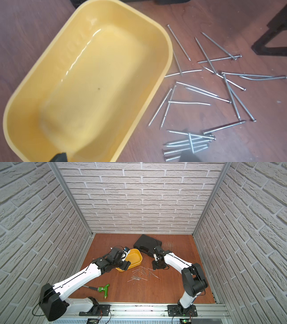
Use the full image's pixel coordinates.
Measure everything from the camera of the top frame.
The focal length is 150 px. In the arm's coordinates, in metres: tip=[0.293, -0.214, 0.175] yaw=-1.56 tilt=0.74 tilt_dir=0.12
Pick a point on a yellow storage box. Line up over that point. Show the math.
Yellow storage box: pixel (168, 43)
Spot straight below the gripper: (132, 135)
Gap right in the image ≈ 0.053 m
Gap up in the image ≈ 0.114 m
Image right, in the arm's axes = (cos(yaw), sin(yaw)) = (cos(-1.56), sin(-1.56)) = (0.011, -1.000)
Image up, in the arm's axes = (-sin(yaw), cos(yaw)) = (1.000, 0.011)
Move = gap right × image right + gap up × image up = 0.053 × (0.011, -1.000) + 0.114 × (1.000, 0.011) = (0.115, -0.052) m
Target = tip + move = (0.293, -0.214) + (0.115, -0.052) = (0.408, -0.266) m
Distance to move = √(0.115² + (-0.052)²) = 0.126 m
Lined up before the move (within 0.02 m)? 0.126 ≥ 0.02, so no
